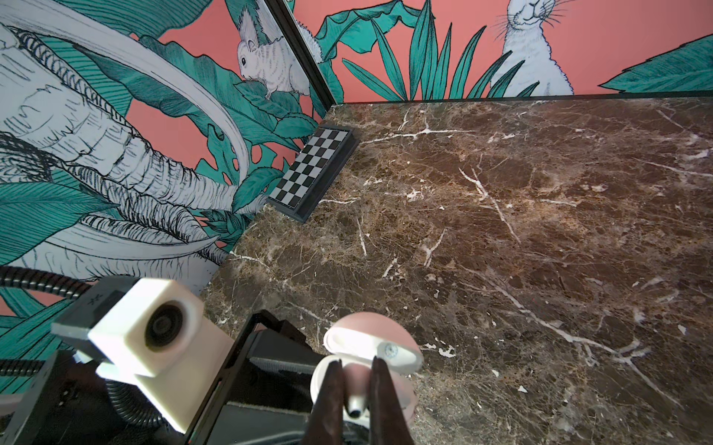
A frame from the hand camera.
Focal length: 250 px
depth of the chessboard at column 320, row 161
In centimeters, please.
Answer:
Around 60.2 centimeters.
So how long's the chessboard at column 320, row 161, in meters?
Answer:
Somewhere around 0.251 meters.
